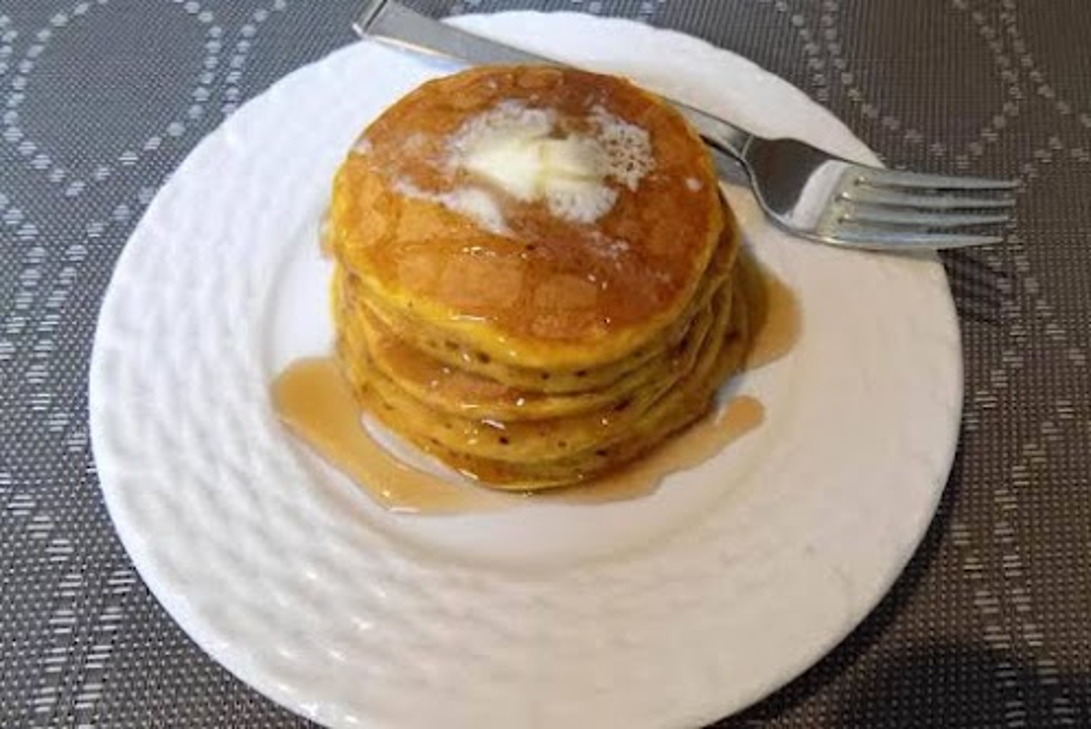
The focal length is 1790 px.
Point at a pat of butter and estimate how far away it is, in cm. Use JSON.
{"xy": [535, 165], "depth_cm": 47.9}
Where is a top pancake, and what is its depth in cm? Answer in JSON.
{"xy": [531, 244], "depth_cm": 46.7}
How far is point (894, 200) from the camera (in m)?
0.523
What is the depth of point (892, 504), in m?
0.464
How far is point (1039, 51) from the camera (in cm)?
61.8
